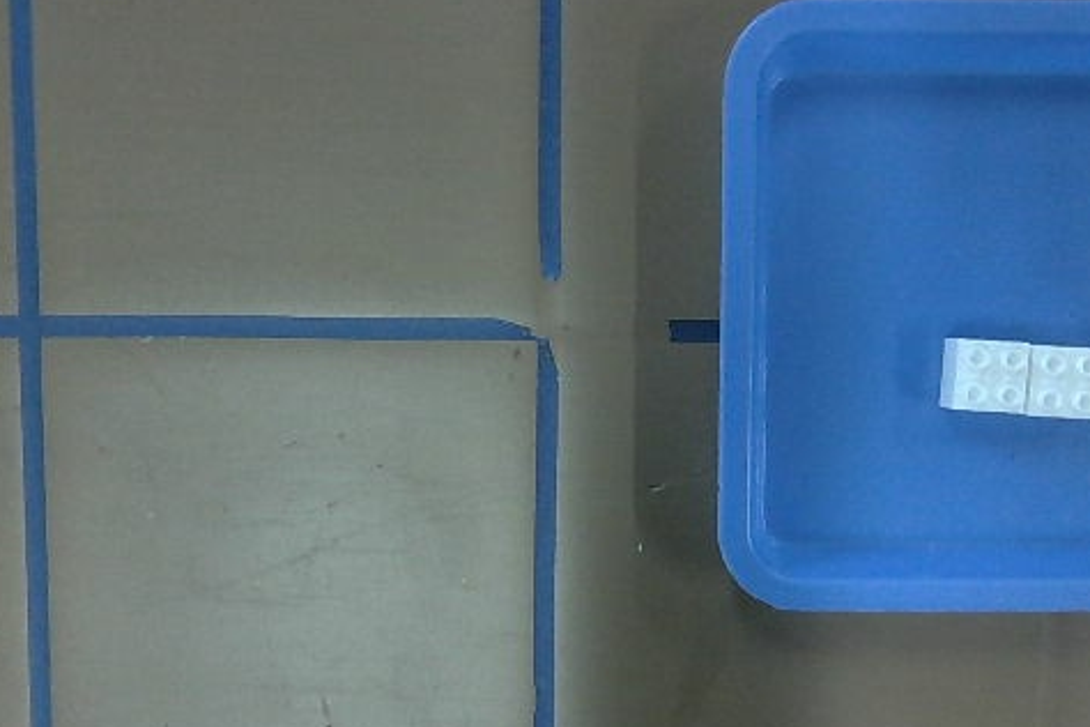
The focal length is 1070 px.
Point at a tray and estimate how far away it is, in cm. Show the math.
Pixel: (994, 169)
Edges: (1014, 1), (1014, 608)
Size in the image = 608 - 1 = 607 px
Real size ≈ 26.4 cm
Distance from the camera = focal length × real size / size in the image = 1070 × 26.4 / 607 = 46.5 cm
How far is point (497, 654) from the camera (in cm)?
51.1
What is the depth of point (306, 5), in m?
0.48
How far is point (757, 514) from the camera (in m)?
0.50
